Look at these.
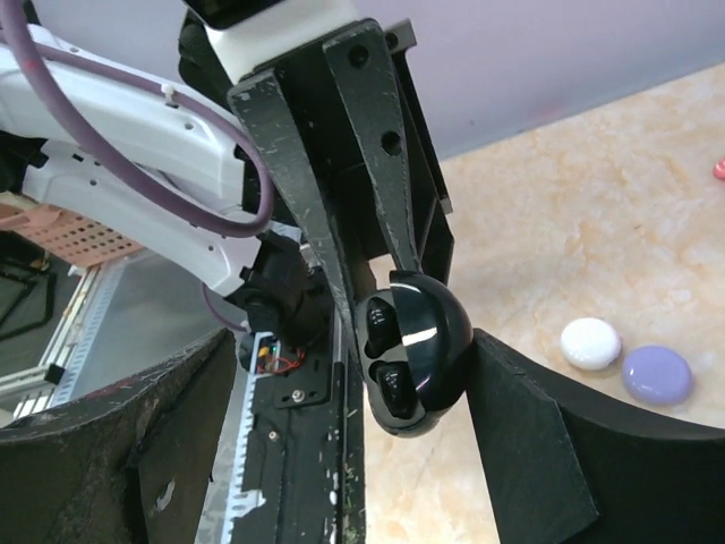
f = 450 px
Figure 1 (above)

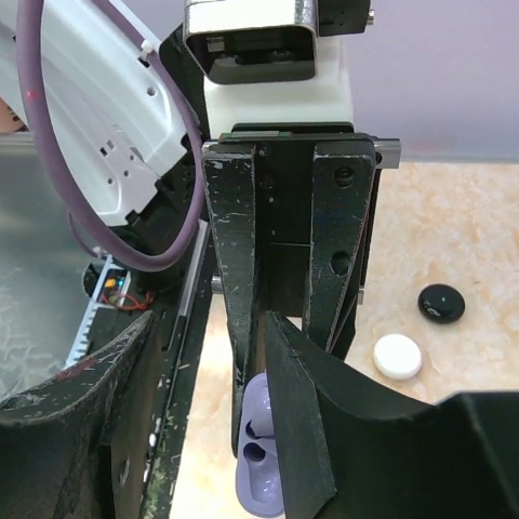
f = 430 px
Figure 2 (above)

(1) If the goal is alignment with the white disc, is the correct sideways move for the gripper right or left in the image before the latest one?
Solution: Right
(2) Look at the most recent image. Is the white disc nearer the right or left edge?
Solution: Right
